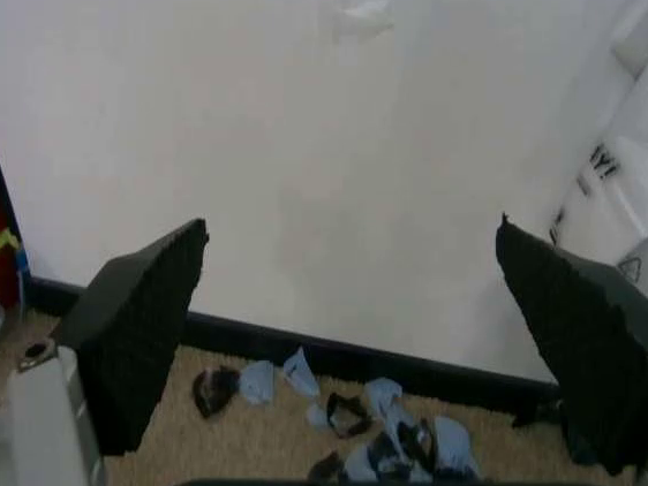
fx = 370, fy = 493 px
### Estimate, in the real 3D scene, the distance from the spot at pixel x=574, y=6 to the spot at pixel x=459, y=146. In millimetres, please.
136 mm

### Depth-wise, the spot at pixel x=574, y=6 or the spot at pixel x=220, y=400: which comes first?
The spot at pixel x=574, y=6

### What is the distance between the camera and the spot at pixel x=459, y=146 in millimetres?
406 mm

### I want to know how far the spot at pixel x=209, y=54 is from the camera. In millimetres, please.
391 mm

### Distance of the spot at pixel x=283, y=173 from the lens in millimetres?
438 mm

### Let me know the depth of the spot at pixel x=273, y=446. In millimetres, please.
469 mm

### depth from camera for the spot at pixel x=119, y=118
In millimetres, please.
428 mm

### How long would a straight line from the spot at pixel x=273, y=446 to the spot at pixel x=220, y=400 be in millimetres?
85 mm

